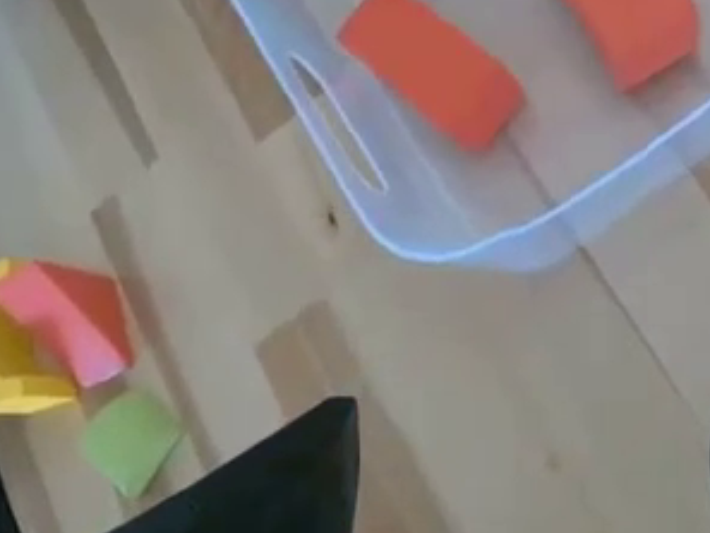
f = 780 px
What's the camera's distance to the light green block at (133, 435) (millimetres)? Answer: 314 mm.
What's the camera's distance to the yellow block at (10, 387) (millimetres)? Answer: 318 mm.
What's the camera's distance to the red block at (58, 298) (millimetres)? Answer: 318 mm.
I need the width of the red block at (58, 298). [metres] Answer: Around 0.041 m, I'd say.
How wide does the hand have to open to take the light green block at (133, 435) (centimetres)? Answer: 3.5 cm, roughly.
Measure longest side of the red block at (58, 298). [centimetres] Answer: 5.9 cm, roughly.
